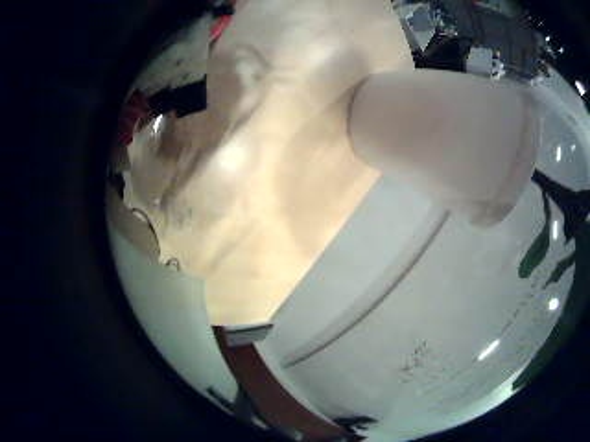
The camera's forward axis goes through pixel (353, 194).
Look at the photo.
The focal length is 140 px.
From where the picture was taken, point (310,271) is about 80.3 cm away.
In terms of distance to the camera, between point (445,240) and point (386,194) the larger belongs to point (386,194).
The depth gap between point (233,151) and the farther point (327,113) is 5.0 cm.
